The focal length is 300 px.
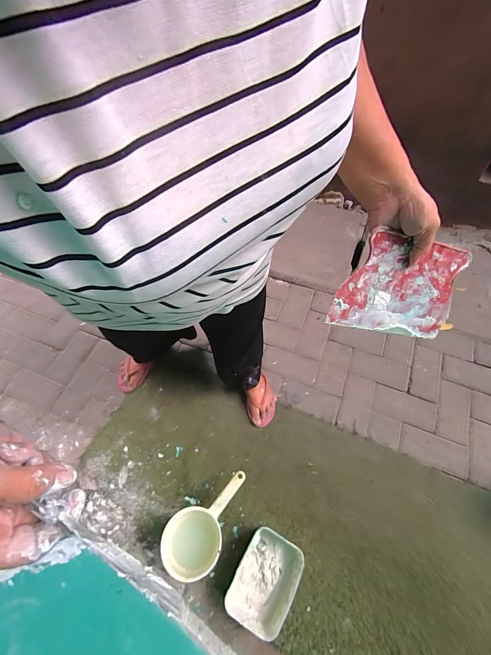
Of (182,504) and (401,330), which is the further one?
(182,504)

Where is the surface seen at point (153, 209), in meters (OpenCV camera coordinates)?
(-0.054, -0.069, 0.175)

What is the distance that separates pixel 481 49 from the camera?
1140 millimetres

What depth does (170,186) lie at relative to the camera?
177 mm

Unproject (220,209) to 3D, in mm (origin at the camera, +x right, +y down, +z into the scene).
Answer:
(-17, -80, 201)

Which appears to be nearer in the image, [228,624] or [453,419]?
[228,624]

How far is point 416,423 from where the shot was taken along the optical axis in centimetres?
101.3

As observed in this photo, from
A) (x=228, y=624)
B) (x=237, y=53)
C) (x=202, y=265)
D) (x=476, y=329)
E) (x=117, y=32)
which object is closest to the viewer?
(x=117, y=32)

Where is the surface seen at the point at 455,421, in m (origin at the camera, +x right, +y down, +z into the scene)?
(0.720, 0.321, 1.020)

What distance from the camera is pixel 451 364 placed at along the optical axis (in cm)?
112.7

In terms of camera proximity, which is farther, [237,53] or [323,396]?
[323,396]

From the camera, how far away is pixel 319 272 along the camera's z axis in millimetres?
1342

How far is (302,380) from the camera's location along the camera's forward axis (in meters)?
1.107

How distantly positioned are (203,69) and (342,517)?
1.049 meters

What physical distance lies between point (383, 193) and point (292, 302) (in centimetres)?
91.1

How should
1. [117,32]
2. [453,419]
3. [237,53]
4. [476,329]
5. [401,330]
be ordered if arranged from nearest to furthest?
[117,32] → [237,53] → [401,330] → [453,419] → [476,329]

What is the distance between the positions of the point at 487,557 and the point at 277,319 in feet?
3.149

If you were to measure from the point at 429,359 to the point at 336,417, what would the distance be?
447mm

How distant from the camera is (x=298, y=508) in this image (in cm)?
89.2

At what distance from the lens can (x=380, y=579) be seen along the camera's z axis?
2.674 feet

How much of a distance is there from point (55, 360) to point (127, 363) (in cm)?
31.6

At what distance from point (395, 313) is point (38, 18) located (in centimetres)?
47.4

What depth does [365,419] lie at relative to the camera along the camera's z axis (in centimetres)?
102.4
